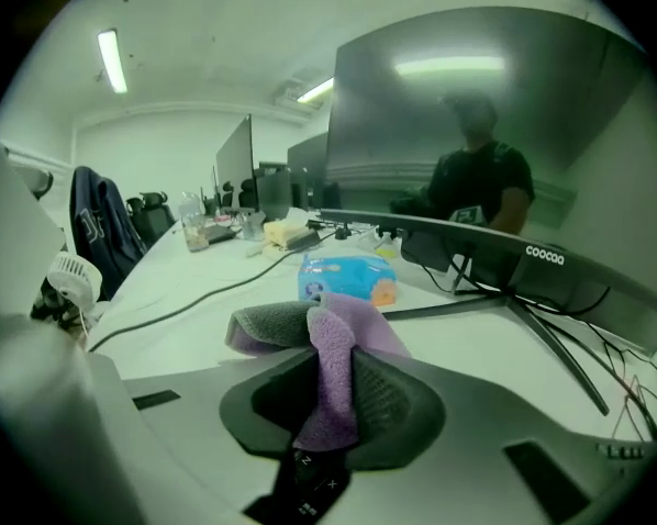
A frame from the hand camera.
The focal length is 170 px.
Input: I want to know how far the spot at pixel (267,119) is from the camera. In mm, please. A rough figure will do.
Output: 3386
Input: Compute the norm of the vector from the spot at pixel (216,301) to the spot at pixel (267,119). In mm, please. A rough figure will do.
Output: 5060
Input: So how far away from us is the spot at pixel (216,301) in this picture (mm)? A rough figure will do.
Output: 250
Input: Let me know the depth of the spot at pixel (329,325). In mm, please. A rough figure will do.
Output: 101
Input: is the spot at pixel (222,325) nearer to camera compared to the spot at pixel (463,209)
Yes or no?
Output: no
Input: What's the depth to the spot at pixel (475,347) (mm)? A rough figure will do.
Output: 138
